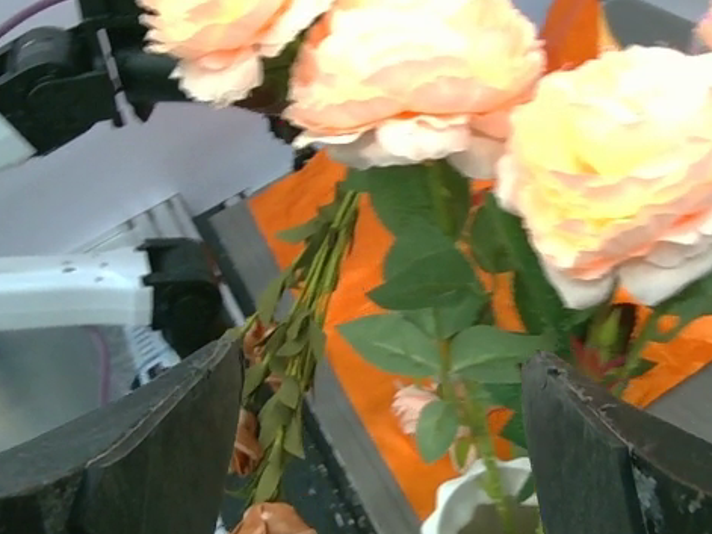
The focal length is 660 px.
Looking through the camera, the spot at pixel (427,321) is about 24.3 cm away.
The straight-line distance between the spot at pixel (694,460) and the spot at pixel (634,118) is 9.5 cm.
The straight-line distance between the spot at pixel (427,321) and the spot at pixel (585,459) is 14.8 cm.
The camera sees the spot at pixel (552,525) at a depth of 11.4 cm.
